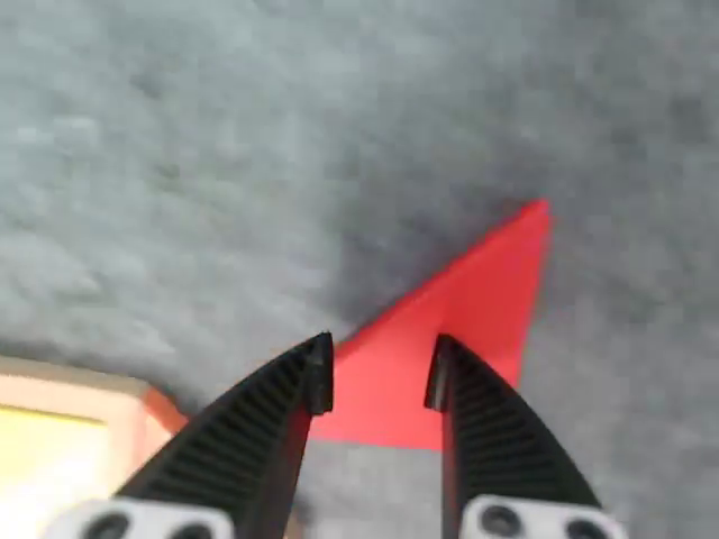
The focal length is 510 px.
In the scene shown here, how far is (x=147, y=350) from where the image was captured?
0.132 meters

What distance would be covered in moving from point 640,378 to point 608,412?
12 millimetres

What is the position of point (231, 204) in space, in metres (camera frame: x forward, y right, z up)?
(0.121, -0.029, 0.014)

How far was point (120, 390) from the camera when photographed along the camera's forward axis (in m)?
0.130

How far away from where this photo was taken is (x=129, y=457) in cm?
13.3

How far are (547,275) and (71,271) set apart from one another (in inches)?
4.56

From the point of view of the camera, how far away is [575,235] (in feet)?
0.387

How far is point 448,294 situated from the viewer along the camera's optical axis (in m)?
0.119

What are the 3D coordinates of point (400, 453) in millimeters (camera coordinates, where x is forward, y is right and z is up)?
(138, 13, -51)

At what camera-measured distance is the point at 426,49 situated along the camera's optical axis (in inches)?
4.27

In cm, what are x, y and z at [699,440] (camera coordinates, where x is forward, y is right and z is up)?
(13.1, 8.9, -4.6)

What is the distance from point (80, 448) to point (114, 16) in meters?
0.106

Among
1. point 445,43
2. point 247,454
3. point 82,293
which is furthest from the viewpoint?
point 82,293

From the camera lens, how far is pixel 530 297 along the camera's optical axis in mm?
120

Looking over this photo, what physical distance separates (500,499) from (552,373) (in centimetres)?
6.2

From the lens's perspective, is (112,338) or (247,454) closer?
(247,454)

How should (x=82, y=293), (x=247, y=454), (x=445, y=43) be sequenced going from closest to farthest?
(x=247, y=454) → (x=445, y=43) → (x=82, y=293)

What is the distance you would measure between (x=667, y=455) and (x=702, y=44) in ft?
0.328

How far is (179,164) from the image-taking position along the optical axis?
0.118 m

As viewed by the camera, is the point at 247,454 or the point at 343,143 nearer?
the point at 247,454

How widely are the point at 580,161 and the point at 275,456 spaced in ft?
0.289

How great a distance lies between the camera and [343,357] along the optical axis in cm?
12.7
